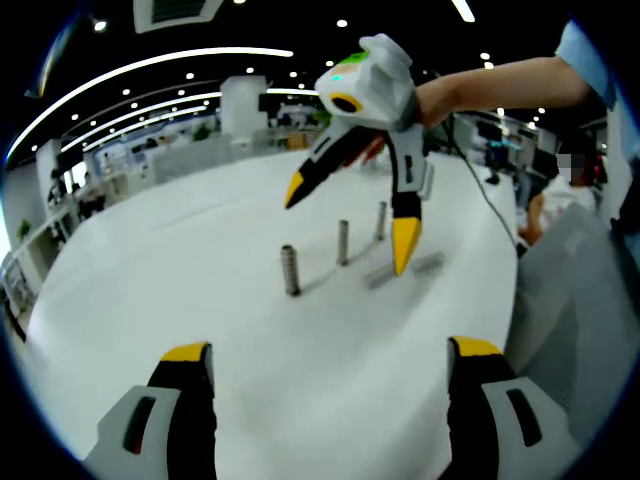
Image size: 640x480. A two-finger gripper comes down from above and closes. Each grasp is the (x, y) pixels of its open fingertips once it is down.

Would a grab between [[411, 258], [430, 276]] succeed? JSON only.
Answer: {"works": true}

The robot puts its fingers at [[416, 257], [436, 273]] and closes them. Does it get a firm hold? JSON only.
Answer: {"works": true}

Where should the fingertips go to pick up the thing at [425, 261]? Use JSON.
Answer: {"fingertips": [[415, 252], [444, 277]]}

